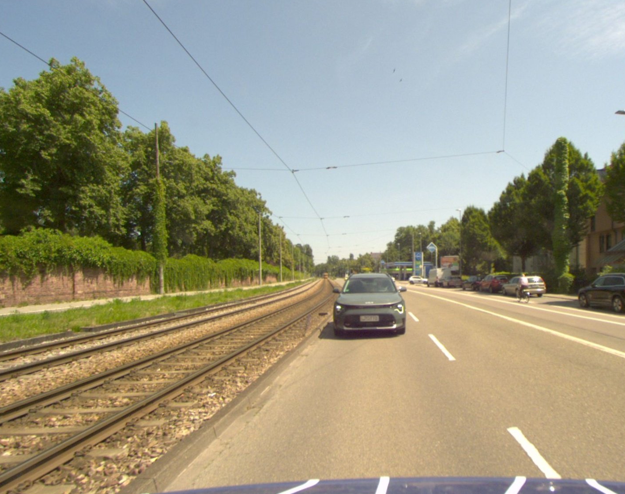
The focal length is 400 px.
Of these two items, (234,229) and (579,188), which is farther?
(234,229)

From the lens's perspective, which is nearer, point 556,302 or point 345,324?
point 345,324

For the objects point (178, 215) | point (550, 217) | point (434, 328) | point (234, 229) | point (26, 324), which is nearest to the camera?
point (434, 328)

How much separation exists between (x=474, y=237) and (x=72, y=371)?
4366cm

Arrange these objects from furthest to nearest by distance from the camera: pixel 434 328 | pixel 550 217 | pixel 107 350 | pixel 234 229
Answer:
pixel 234 229 → pixel 550 217 → pixel 434 328 → pixel 107 350

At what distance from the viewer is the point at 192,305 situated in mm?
19821

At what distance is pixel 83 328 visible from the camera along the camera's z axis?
12665mm

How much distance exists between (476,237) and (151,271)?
3337cm

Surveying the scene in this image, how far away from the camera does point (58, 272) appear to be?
75.2 feet

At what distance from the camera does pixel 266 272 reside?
65286mm

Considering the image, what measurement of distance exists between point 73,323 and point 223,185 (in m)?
39.2

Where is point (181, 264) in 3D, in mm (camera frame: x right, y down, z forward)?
(-10094, 1603, 34979)

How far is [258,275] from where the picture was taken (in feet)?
195

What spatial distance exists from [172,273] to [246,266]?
17.4 metres

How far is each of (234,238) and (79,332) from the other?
42542mm

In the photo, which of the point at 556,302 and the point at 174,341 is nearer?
the point at 174,341

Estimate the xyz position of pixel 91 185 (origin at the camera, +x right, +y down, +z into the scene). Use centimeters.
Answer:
(-1391, -380, 2976)

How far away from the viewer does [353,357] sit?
789 centimetres

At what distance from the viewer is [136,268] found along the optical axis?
2914cm

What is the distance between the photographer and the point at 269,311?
64.7 ft

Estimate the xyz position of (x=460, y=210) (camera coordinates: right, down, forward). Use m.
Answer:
(20.04, -4.89, 51.51)

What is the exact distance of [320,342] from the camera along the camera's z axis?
33.2ft

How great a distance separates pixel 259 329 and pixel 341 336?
433cm
